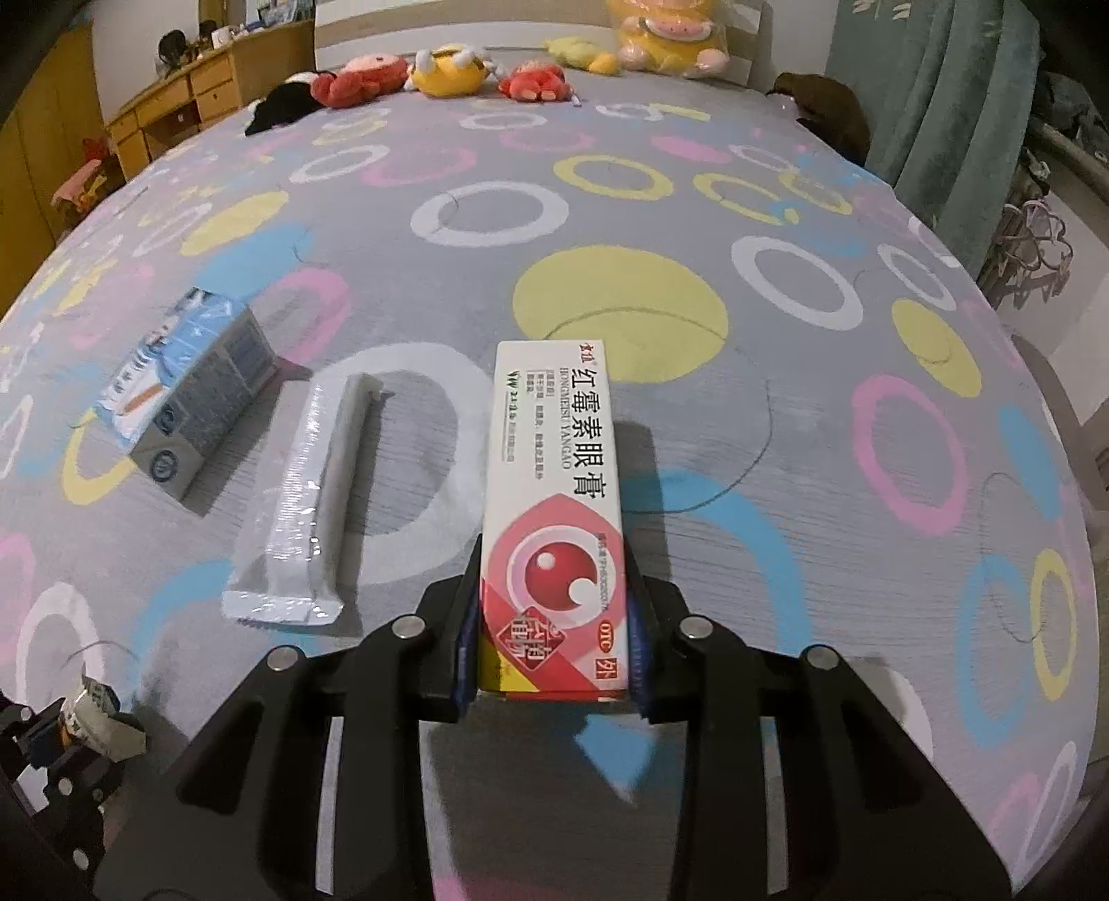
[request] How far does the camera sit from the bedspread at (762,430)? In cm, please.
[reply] 16.7 cm.
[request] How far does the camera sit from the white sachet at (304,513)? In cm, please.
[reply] 12.2 cm.
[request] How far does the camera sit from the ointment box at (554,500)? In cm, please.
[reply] 10.0 cm.
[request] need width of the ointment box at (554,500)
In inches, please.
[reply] 1.3 in.
